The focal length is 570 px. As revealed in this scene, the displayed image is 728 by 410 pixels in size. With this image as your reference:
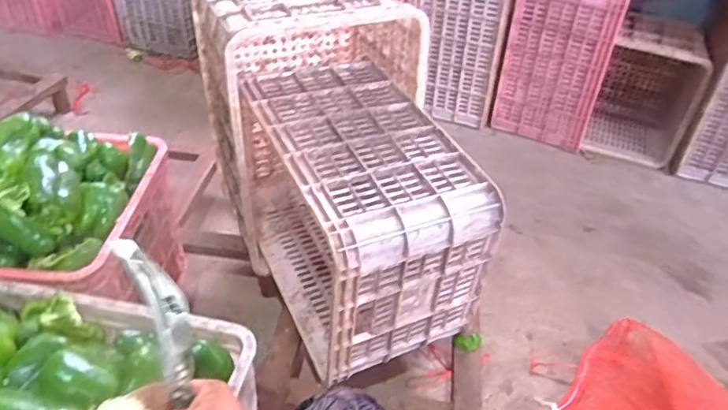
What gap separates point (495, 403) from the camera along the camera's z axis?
103.2 cm

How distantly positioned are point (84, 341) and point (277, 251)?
48.5 cm

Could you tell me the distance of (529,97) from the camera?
1394 millimetres

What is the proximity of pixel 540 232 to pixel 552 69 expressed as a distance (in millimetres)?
385

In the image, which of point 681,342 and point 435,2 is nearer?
point 681,342

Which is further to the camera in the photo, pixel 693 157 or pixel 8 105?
pixel 8 105

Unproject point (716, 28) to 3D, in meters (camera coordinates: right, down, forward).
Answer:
(0.699, -0.349, 1.134)

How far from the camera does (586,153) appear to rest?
4.485ft

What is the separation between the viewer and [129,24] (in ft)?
6.12

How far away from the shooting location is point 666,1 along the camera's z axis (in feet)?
4.08

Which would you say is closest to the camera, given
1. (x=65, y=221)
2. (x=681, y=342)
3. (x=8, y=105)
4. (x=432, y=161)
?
(x=65, y=221)

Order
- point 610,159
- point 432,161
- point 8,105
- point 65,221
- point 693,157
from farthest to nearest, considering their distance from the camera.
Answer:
1. point 8,105
2. point 610,159
3. point 693,157
4. point 432,161
5. point 65,221

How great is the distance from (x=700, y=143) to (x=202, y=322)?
1.05 m

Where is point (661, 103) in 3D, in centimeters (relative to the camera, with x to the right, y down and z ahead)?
(66.2, -22.5, 127.4)

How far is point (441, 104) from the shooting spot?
1531 mm

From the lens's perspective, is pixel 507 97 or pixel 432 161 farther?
pixel 507 97

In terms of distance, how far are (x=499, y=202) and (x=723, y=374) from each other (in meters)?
0.55

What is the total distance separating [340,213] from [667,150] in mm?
865

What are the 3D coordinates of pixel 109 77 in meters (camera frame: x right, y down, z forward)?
(-0.818, -0.408, 1.835)

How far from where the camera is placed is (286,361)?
3.183 ft

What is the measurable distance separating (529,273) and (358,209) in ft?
1.87

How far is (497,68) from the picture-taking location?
1405 mm

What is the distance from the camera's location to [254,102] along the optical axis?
94.5cm
